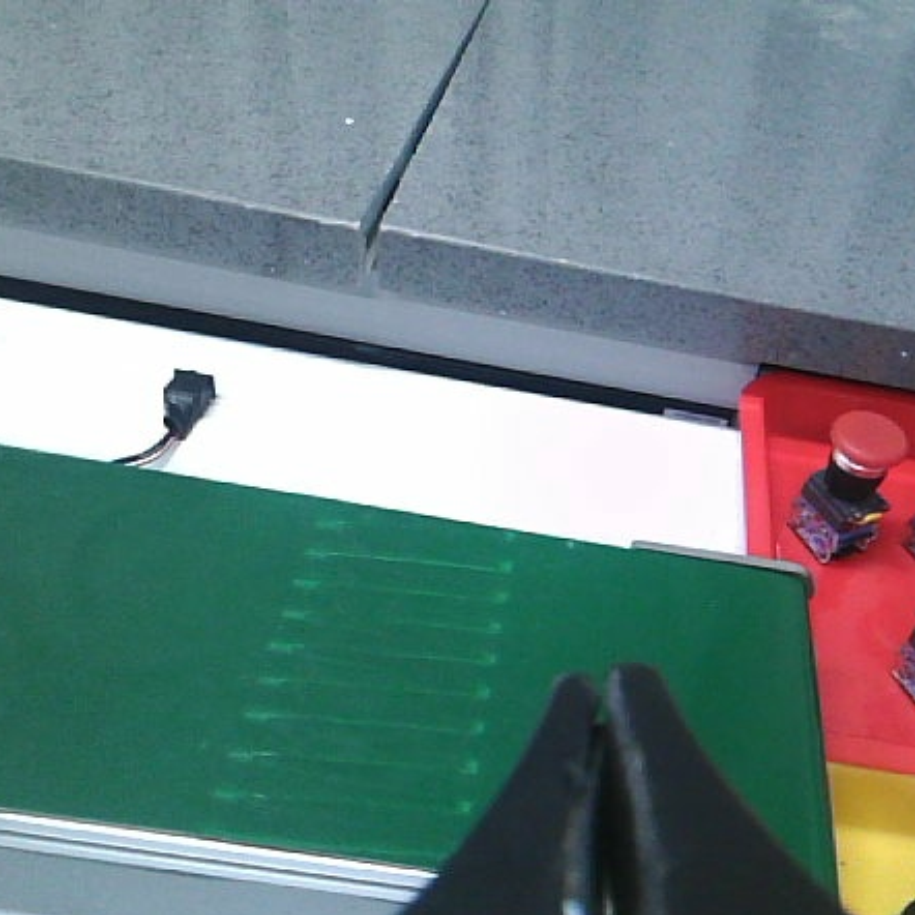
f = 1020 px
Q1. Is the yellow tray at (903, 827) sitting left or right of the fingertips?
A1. Right.

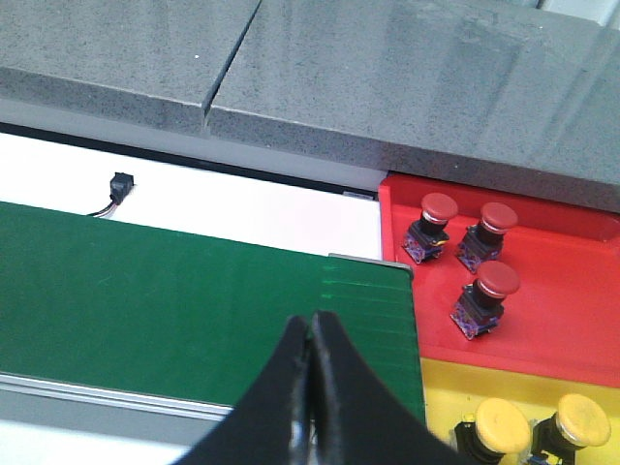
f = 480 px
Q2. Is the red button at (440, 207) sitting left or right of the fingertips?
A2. Right.

